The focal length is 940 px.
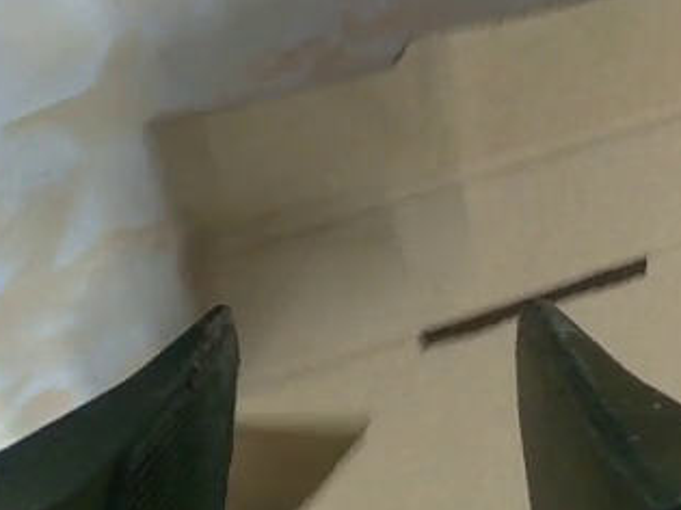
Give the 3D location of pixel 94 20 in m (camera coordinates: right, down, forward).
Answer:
(-0.043, -0.041, 0.162)

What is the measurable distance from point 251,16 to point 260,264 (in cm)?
5.0

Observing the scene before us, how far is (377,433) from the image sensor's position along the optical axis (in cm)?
21.8

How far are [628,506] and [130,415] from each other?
0.050m

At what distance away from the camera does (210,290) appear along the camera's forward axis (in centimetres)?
19.0

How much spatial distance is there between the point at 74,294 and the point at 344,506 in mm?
85

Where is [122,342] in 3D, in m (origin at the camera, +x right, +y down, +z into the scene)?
(-0.043, 0.017, 0.188)

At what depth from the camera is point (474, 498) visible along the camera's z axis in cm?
23.4

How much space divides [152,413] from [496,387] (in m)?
0.138

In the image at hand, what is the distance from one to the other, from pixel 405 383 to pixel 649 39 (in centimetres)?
9.3

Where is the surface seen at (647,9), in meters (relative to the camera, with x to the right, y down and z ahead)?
(0.063, -0.050, 0.186)

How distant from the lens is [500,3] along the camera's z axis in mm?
186

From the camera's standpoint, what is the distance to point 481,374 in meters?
0.220

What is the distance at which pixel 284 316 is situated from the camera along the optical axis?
0.196m

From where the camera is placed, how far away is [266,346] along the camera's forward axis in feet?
0.648

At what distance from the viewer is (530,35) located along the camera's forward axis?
181mm

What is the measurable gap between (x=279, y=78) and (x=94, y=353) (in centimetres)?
6.5

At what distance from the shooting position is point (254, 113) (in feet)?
0.578
